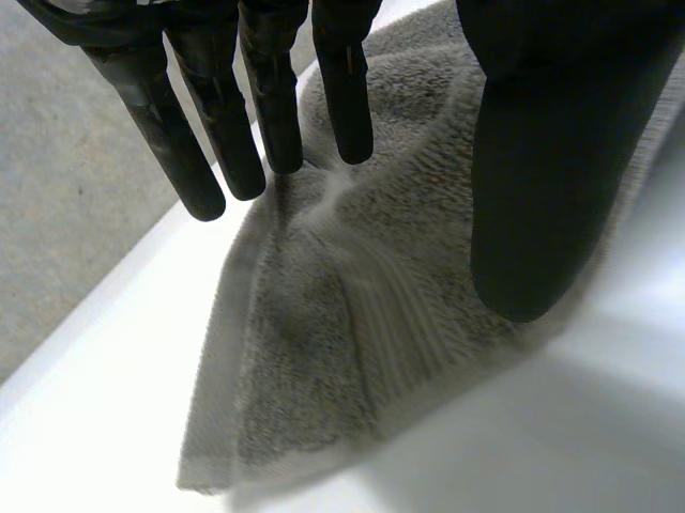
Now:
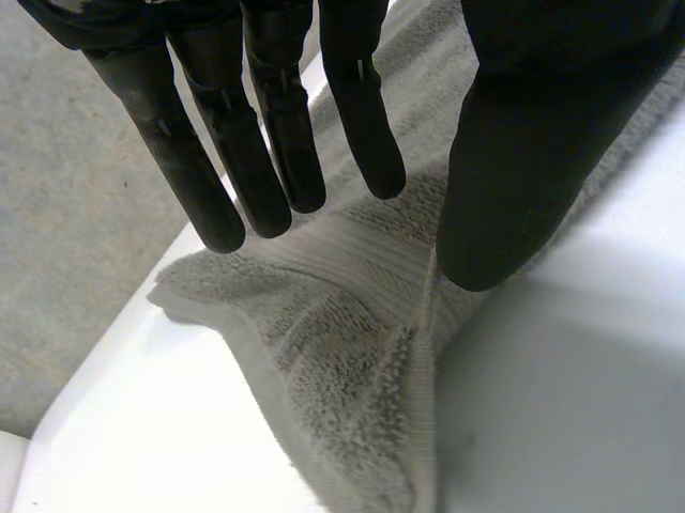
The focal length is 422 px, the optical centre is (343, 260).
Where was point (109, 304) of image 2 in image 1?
[49, 314]
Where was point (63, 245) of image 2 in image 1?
[4, 249]
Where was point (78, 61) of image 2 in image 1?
[43, 60]
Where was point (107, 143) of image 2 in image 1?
[65, 148]
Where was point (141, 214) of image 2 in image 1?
[95, 223]
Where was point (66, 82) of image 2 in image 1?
[26, 81]
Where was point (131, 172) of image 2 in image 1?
[87, 180]
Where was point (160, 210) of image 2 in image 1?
[115, 221]
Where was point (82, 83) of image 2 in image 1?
[44, 84]
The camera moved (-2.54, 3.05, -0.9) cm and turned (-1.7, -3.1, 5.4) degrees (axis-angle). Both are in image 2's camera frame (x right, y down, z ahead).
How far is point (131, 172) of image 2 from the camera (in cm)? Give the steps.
In image 1: (87, 180)
Lens distortion: small
Corrected for the turn = (87, 180) rotated by (1.7, 3.1, -5.4) degrees = (109, 192)
Shift in x = 109 - 131 = -22 px
Pixels from centre = 109 - 343 = -234 px
Depth = (focal length * move right - pixels from centre * move ahead) / shift = (422 * (-2.54) - (-234) * (-0.9)) / (-22) = (-1071.88 - 210.6) / (-22) = -1282.48 / (-22) = 58.3 cm
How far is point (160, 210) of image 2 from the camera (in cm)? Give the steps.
In image 1: (115, 221)
Lens distortion: small
Corrected for the turn = (115, 221) rotated by (1.7, 3.1, -5.4) degrees = (140, 230)
Shift in x = 140 - 160 = -20 px
Pixels from centre = 140 - 343 = -203 px
Depth = (focal length * move right - pixels from centre * move ahead) / shift = (422 * (-2.54) - (-203) * (-0.9)) / (-20) = (-1071.88 - 182.7) / (-20) = -1254.58 / (-20) = 62.7 cm
